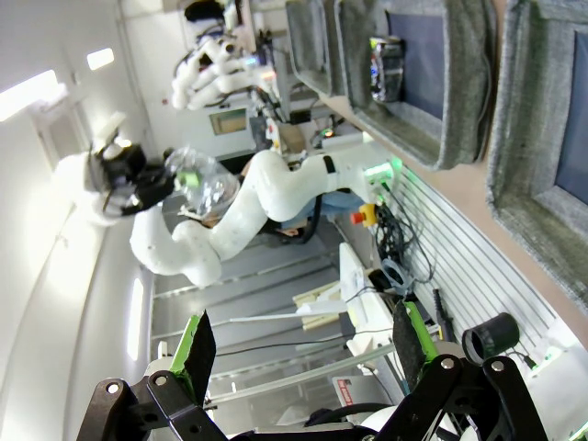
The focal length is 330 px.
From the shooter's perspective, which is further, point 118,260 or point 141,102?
point 141,102

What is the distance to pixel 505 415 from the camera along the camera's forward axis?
7.0 centimetres

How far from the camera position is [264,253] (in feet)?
15.30

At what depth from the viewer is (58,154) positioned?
2570mm

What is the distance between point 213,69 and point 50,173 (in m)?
1.71

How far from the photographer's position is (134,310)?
10.976ft

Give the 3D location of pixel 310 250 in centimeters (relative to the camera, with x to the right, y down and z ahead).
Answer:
(26.4, 29.9, 468.1)

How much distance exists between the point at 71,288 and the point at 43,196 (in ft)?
2.60

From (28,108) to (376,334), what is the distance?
10.039 feet

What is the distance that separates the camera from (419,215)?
2.823 feet

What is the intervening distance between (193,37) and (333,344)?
549.0 centimetres

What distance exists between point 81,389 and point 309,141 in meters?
2.65

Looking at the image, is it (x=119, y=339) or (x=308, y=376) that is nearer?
(x=308, y=376)

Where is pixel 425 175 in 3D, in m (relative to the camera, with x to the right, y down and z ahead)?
(0.230, -0.091, 0.543)

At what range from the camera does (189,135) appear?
6.04m

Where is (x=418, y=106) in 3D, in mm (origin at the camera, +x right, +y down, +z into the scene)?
(204, -198, 491)

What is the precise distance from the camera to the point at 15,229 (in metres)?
1.75

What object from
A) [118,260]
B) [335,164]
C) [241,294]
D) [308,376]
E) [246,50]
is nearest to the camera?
[308,376]

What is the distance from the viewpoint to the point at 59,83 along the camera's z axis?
2.69 metres

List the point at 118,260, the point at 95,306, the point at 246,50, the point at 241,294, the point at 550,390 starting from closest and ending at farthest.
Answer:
1. the point at 550,390
2. the point at 246,50
3. the point at 95,306
4. the point at 118,260
5. the point at 241,294

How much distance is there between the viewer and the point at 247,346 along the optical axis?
3.47 metres

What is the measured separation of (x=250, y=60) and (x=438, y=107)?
2.17m

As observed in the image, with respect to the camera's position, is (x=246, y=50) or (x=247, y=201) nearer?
(x=247, y=201)
